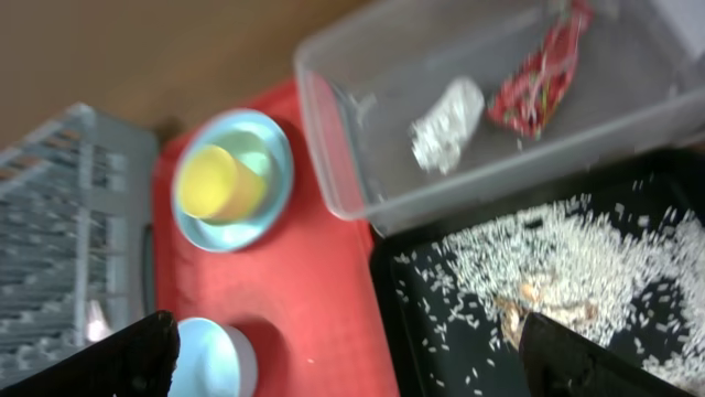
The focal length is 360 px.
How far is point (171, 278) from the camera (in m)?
0.468
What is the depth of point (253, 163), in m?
0.440
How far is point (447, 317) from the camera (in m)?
0.326
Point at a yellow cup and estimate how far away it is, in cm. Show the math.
Pixel: (221, 191)
Endpoints: (183, 165), (250, 215)
Apparent size = √((250 - 183)² + (215 - 165)²) = 84 px
Real size ≈ 9.0 cm
Distance = focal length · real size / apparent size = 360 · 9.0 / 84 = 38.6 cm
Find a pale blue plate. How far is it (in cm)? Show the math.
Pixel: (243, 131)
Endpoints: (187, 238), (278, 126)
Apparent size = √((278 - 187)² + (238 - 126)²) = 144 px
Real size ≈ 18.4 cm
Distance = focal length · real size / apparent size = 360 · 18.4 / 144 = 46.0 cm
